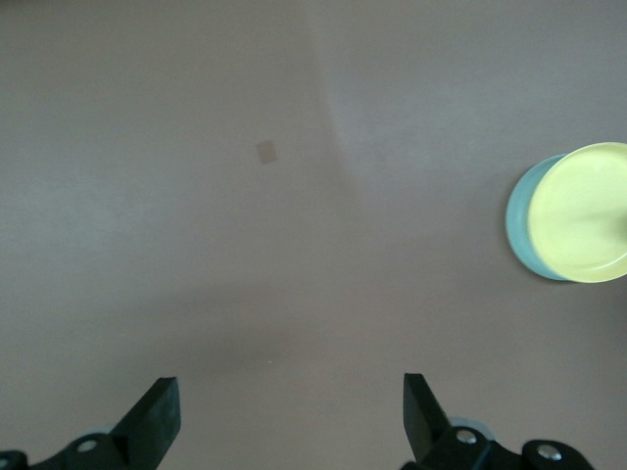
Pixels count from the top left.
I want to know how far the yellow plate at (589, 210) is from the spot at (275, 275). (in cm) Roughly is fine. 45 centimetres
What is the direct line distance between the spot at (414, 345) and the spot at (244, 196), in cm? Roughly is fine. 33 centimetres
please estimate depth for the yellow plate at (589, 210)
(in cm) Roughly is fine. 53 centimetres
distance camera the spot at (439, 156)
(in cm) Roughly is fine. 53 centimetres
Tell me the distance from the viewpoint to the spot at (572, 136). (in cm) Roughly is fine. 53 centimetres
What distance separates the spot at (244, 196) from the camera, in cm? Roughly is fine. 54 centimetres
